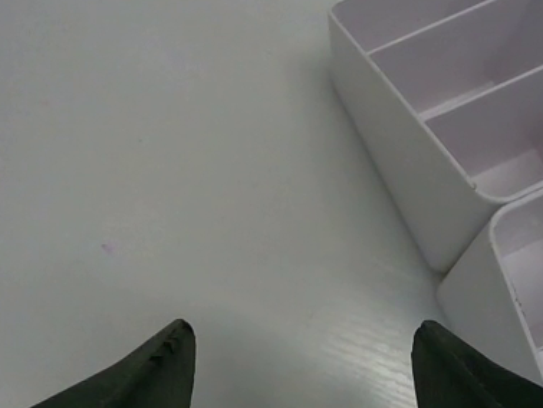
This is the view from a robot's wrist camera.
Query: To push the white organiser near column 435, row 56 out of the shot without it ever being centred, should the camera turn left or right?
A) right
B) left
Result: B) left
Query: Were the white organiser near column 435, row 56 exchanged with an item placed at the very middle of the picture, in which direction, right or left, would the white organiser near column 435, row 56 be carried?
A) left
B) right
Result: A) left
